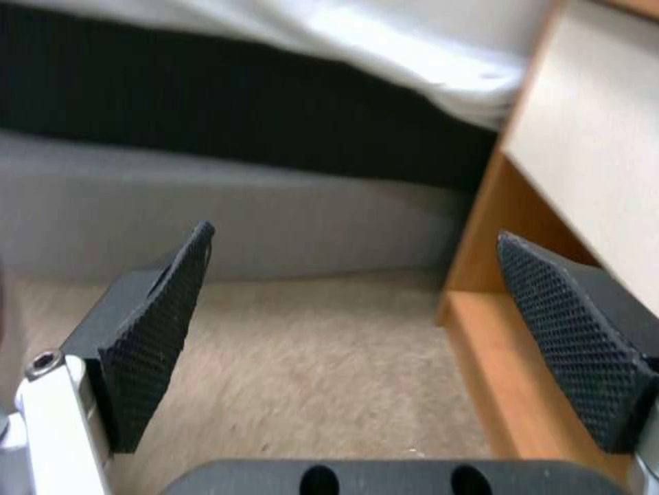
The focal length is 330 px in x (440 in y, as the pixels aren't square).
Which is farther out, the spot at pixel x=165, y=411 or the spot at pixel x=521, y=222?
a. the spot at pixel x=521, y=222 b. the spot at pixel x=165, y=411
a.
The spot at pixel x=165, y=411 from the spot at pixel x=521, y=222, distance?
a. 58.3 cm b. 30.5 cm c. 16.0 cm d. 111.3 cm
a.
